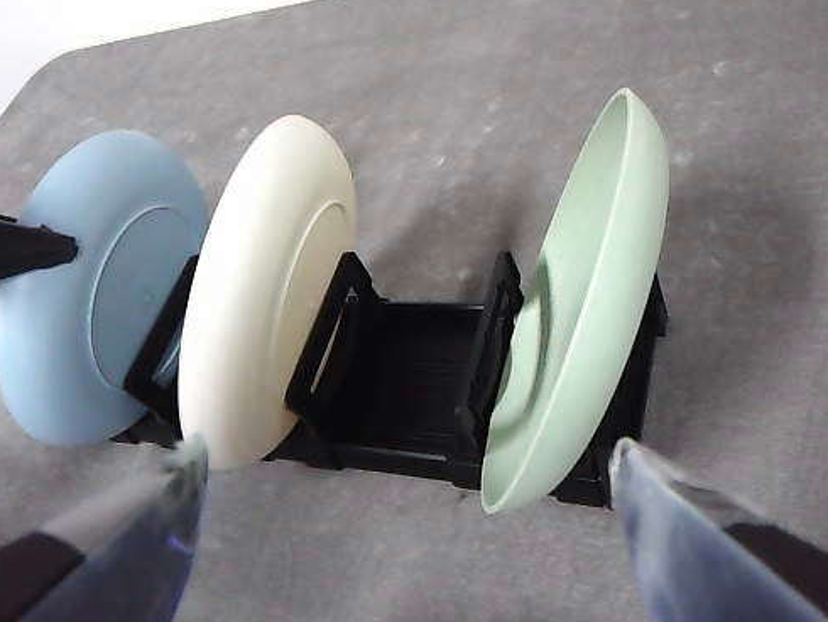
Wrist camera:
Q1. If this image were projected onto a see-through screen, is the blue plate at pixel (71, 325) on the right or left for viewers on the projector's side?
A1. left

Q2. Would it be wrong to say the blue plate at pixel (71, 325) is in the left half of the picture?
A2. no

